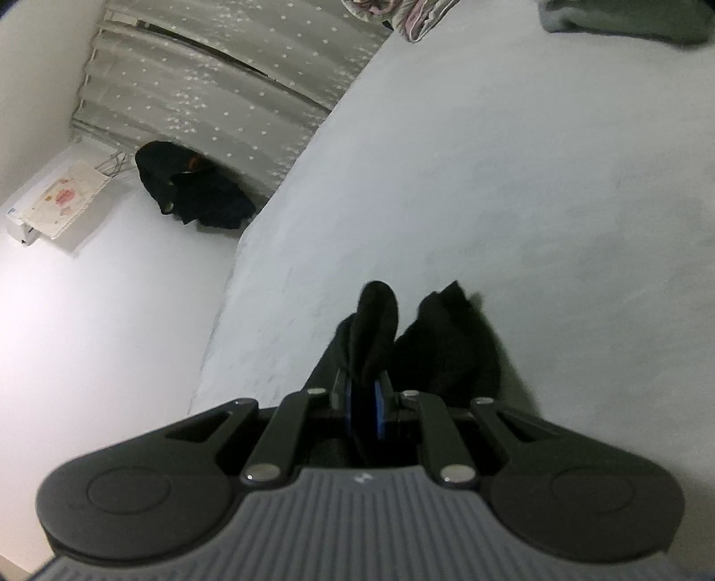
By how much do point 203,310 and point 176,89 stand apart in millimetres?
1737

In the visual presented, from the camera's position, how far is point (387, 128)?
0.588 metres

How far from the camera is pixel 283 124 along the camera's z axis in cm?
222.8

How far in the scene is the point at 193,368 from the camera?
6.144 ft

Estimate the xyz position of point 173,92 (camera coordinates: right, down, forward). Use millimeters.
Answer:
(-1452, -1563, 1895)

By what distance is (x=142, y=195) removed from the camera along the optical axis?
2.266 metres

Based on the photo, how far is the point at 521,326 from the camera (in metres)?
0.196

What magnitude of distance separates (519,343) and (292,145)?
256.0 cm

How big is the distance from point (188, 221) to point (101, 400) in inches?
61.01

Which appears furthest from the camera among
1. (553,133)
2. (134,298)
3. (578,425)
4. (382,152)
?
(134,298)

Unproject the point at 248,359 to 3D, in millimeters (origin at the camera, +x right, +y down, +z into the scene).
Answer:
(-271, 154, 755)

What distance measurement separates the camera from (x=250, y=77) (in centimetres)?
192.1

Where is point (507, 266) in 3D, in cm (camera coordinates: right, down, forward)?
(10.7, -2.1, 22.6)

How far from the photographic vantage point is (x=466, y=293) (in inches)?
9.82

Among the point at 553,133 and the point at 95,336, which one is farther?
the point at 95,336

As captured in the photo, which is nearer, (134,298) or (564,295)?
(564,295)

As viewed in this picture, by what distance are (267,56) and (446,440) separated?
253.6 centimetres

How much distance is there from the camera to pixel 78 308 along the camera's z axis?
151.3 cm

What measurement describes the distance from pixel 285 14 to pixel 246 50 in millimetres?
384

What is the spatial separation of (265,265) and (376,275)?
695 mm

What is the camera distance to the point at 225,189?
2358 mm

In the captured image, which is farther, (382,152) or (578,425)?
(382,152)

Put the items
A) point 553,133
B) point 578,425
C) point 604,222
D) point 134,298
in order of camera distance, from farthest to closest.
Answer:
1. point 134,298
2. point 553,133
3. point 604,222
4. point 578,425
